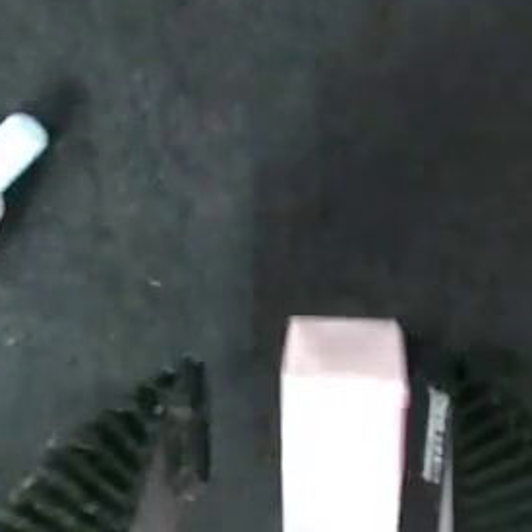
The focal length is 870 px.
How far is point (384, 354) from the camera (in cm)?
11.9
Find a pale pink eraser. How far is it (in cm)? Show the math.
Location: (345, 488)
Endpoints: (283, 498), (399, 498)
Size in pixels = 399 - 283 = 116 px
Actual size ≈ 1.6 cm
Distance = focal length · actual size / size in pixels = 870 · 1.6 / 116 = 12.0 cm
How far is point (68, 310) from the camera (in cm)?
12.8
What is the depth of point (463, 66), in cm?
10.4
